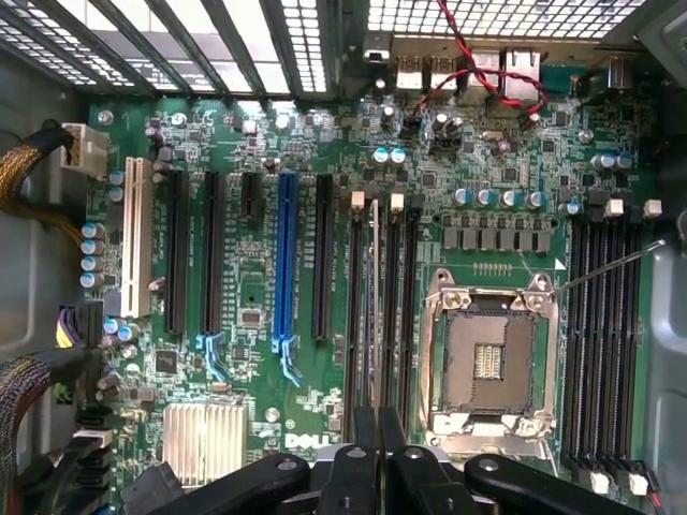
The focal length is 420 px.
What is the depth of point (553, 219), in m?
0.237
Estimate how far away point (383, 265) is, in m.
0.237
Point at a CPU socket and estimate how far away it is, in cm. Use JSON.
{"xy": [488, 359], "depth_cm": 23.8}
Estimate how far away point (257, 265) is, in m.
0.239
